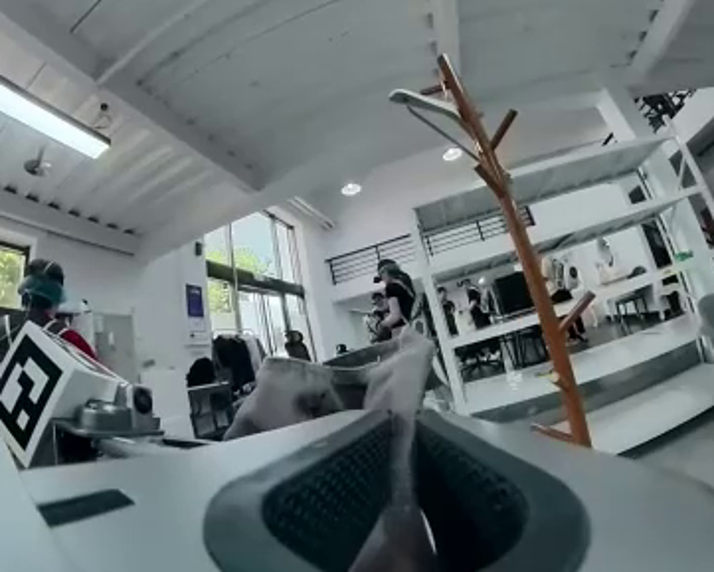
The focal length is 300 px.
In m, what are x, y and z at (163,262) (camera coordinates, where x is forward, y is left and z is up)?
(3.902, 2.696, 0.291)

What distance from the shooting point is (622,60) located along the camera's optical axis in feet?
5.390

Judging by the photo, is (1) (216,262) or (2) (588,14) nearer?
(2) (588,14)

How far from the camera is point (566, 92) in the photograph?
1.909 metres

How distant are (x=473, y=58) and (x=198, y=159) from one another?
2280 mm

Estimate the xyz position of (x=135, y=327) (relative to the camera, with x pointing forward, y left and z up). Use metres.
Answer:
(3.285, 2.663, -0.520)

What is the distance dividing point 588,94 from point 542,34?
30.14 inches

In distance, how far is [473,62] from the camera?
182.2cm

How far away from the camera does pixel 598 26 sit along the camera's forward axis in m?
1.357

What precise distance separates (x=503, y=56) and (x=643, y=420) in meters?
2.792

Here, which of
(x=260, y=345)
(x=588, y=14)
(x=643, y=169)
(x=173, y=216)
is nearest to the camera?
(x=588, y=14)

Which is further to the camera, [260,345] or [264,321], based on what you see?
[264,321]

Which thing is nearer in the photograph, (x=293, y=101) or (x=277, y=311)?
(x=293, y=101)

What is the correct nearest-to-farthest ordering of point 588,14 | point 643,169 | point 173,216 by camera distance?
point 588,14
point 643,169
point 173,216

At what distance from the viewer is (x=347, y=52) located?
167.3 centimetres

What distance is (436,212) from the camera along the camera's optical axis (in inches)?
76.08

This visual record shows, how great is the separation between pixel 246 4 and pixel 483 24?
1521 mm

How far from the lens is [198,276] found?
4458 mm

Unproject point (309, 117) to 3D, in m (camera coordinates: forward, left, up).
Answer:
(2.246, 0.422, 1.357)

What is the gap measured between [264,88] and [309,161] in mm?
889

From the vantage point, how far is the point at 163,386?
2.935 meters

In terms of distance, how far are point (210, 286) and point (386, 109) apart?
4233mm

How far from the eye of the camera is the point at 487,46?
1671 millimetres
